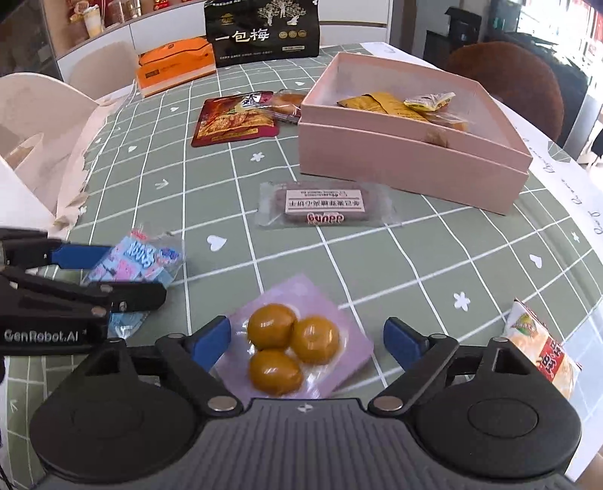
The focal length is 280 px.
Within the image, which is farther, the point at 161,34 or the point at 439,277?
the point at 161,34

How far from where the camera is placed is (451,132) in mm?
175

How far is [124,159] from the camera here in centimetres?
28.0

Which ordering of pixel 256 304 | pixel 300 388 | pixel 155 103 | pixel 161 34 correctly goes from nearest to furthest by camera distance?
pixel 300 388 → pixel 256 304 → pixel 155 103 → pixel 161 34

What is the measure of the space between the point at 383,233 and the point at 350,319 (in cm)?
7.3

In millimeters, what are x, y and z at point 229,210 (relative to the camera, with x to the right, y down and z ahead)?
(-60, -35, 219)

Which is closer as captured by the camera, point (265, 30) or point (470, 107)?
point (470, 107)

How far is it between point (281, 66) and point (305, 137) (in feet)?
1.14

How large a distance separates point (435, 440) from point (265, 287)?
0.15 metres

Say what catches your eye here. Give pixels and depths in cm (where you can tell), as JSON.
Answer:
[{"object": "open pink box", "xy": [407, 158], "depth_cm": 20.3}, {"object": "pastry pack", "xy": [288, 103], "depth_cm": 29.0}, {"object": "red pouch", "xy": [233, 120], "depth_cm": 29.5}, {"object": "black bag", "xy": [263, 30], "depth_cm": 44.2}, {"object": "orange-white snack bag", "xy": [542, 354]}, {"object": "orange box", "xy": [173, 66], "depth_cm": 39.7}]

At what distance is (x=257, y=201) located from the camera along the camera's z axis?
8.86 inches

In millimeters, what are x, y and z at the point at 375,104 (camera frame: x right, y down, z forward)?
(82, -172, 282)

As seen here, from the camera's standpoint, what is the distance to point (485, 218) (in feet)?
0.69

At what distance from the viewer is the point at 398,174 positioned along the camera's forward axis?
0.22 meters

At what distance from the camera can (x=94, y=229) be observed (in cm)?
21.3

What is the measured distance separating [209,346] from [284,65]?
0.53 metres

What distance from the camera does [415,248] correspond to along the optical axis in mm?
193

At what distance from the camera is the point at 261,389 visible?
0.392 feet
